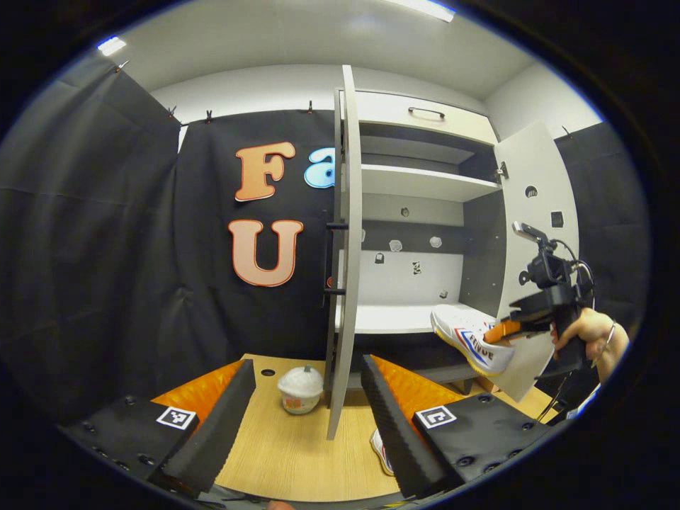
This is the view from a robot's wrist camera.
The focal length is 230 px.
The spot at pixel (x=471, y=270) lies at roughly 75.5cm from the camera.
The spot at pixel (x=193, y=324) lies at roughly 84.1cm from the camera.
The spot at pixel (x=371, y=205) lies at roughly 79.9cm from the camera.
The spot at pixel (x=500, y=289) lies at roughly 56.8cm from the camera.
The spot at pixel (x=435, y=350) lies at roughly 72.9cm from the camera.
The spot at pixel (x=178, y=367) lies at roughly 68.8cm from the camera.
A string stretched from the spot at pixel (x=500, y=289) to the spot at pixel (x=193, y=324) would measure 122.6cm.
